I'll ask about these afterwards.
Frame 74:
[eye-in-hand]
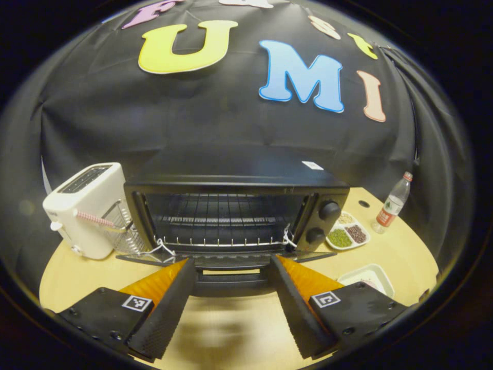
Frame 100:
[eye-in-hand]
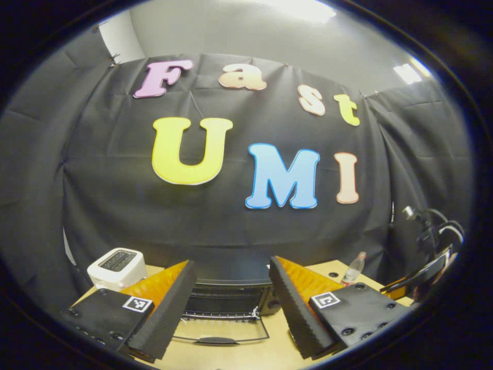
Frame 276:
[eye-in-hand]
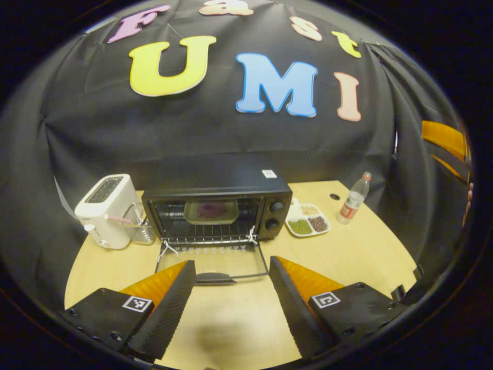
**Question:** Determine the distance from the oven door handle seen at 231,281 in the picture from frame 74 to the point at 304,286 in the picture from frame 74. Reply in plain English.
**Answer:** The 3D distance between the oven door handle seen at 231,281 in the picture from frame 74 and the point at 304,286 in the picture from frame 74 comes to 7.6cm.

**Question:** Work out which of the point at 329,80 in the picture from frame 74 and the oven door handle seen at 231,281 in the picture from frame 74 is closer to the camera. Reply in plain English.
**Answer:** Between the point at 329,80 in the picture from frame 74 and the oven door handle seen at 231,281 in the picture from frame 74, the one closer to the camera is the oven door handle seen at 231,281 in the picture from frame 74.

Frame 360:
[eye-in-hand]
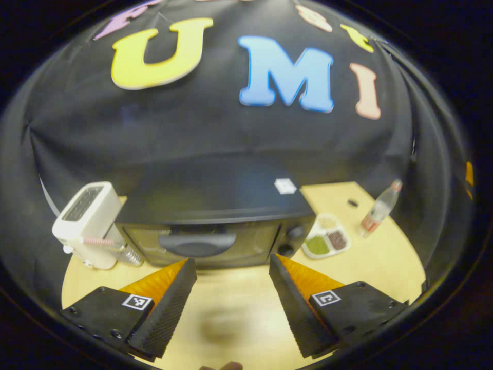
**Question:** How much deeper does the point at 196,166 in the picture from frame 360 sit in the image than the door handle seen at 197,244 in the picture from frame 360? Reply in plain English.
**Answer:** The depth gap between the door handle seen at 197,244 in the picture from frame 360 and the farther point at 196,166 in the picture from frame 360 is 17.2cm.

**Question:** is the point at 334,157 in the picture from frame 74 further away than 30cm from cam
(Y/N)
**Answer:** Y

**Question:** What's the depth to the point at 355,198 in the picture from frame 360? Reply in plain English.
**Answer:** As far as I can tell, the point at 355,198 in the picture from frame 360 is 59.8cm from the camera.

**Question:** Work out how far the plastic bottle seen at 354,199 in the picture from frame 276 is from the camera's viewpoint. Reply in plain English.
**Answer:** Seen from the camera, the plastic bottle seen at 354,199 in the picture from frame 276 lies at a depth of 46.3cm.

